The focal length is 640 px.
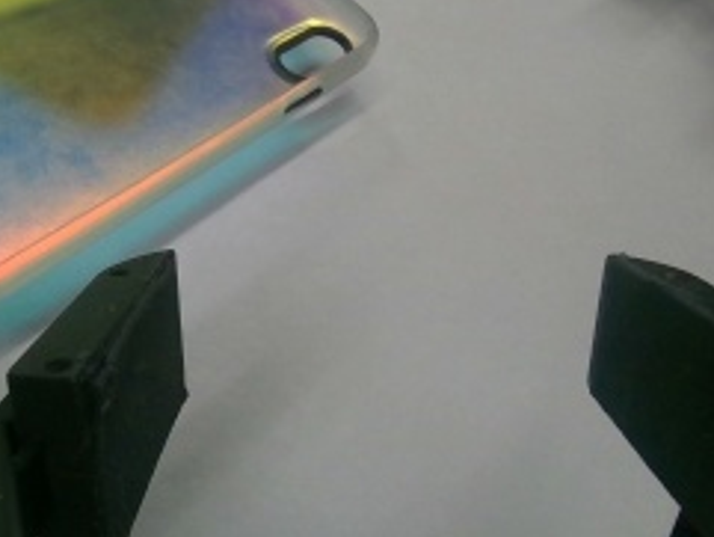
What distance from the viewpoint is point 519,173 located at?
22.7 centimetres

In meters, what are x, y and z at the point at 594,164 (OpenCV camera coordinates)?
(0.089, -0.039, 0.247)

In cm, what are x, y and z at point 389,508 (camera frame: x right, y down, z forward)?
(0.7, 5.5, 14.7)

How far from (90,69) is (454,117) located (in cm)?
12.0

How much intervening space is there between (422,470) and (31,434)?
107mm

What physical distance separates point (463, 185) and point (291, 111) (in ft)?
0.198

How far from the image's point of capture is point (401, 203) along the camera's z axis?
0.645 ft

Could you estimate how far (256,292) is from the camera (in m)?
0.161

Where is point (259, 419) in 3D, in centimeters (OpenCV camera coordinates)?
(-2.2, 3.5, 14.5)

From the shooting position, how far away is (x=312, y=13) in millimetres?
224

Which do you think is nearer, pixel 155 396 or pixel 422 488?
pixel 155 396

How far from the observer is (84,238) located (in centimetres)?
14.7

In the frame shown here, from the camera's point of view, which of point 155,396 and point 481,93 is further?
point 481,93

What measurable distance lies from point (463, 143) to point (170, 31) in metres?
0.102

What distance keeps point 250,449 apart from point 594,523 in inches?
3.64

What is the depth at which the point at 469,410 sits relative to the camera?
169 mm

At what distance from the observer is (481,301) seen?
190 millimetres

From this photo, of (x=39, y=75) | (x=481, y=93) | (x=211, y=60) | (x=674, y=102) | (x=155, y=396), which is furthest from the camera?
(x=674, y=102)

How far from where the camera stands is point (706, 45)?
34.0 centimetres

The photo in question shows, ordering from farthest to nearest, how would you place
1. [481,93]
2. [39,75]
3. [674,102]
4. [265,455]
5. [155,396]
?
1. [674,102]
2. [481,93]
3. [39,75]
4. [265,455]
5. [155,396]

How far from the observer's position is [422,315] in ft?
0.585

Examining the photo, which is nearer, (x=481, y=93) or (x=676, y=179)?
(x=481, y=93)

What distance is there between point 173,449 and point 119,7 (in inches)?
5.12
